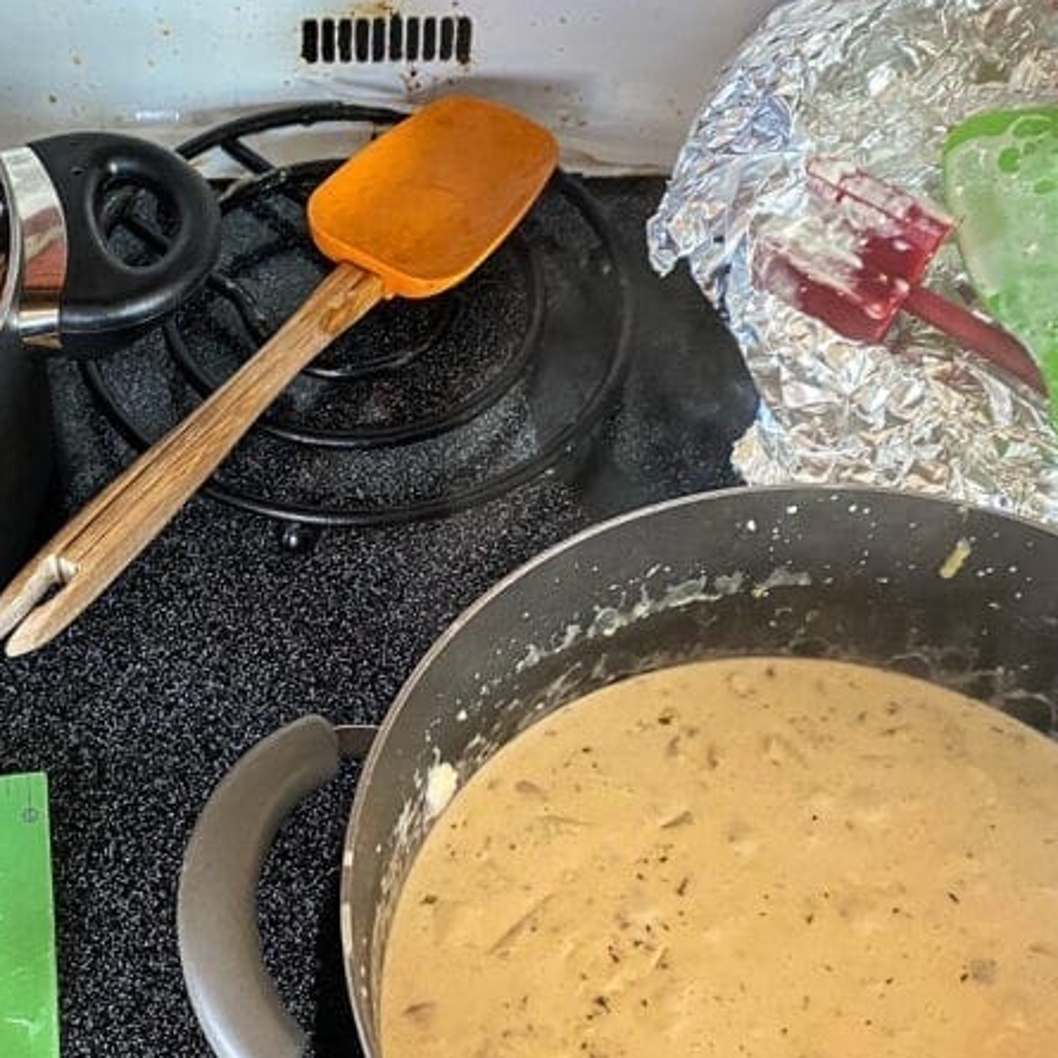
range to the green silicone spatula at <1042, 281> ... 30.6 in
distance from the green silicone spatula at <1042, 281> to the crumpled aluminum foil at <895, 103> ... 3.9 in
the surface at <954, 735> depth value ... 29.6 in
viewer distance to the orange silicone spatula at <376, 257> ... 32.2 in
distance camera to the crumpled aluminum foil ... 32.6 in
